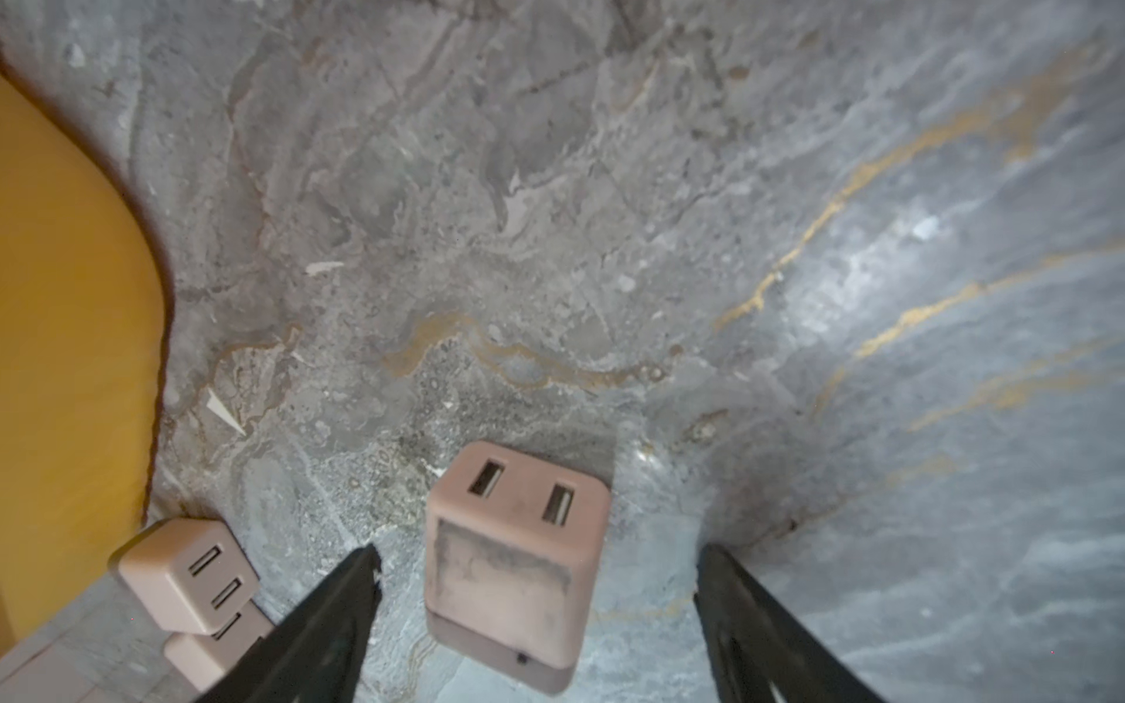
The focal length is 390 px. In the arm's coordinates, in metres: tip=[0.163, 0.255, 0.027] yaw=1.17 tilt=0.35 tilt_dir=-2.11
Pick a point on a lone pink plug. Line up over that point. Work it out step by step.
Lone pink plug: pixel (508, 566)
Going straight down, the gripper lands at: (549, 573)
Error right in the image ≈ -0.006 m
Error up in the image ≈ 0.009 m
Image right, in the arm's axes = (cos(yaw), sin(yaw)) = (cos(1.17), sin(1.17)) = (0.390, 0.921)
Image up, in the arm's axes = (-sin(yaw), cos(yaw)) = (-0.921, 0.390)
Move = error right · image right + error up · image up = -0.006 · (0.390, 0.921) + 0.009 · (-0.921, 0.390) = (-0.011, -0.002) m
New position = tip + move = (0.163, 0.255) + (-0.011, -0.002) = (0.152, 0.253) m
Distance to move = √((-0.011)² + (-0.002)²) = 0.011 m
Already lined up (within 0.02 m)? 0.011 < 0.02, so yes
